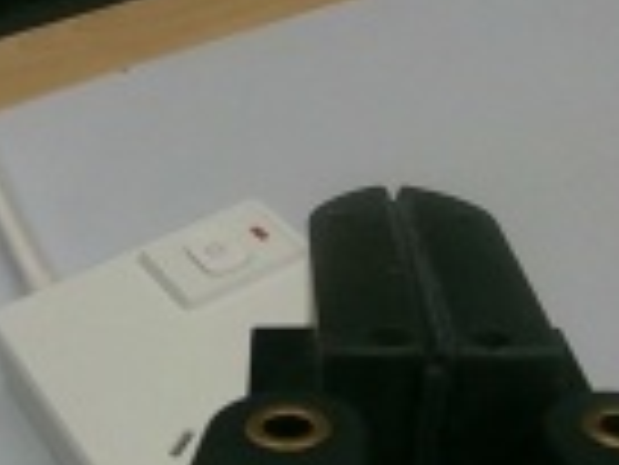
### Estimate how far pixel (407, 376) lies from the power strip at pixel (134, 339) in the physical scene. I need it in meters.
0.172 m

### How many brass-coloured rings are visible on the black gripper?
Two brass-coloured rings are visible on the gripper.

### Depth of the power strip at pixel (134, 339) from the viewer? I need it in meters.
0.251 m

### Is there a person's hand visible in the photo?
No, there is no hand visible in the photo.

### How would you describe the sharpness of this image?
Soft and somewhat blurry.

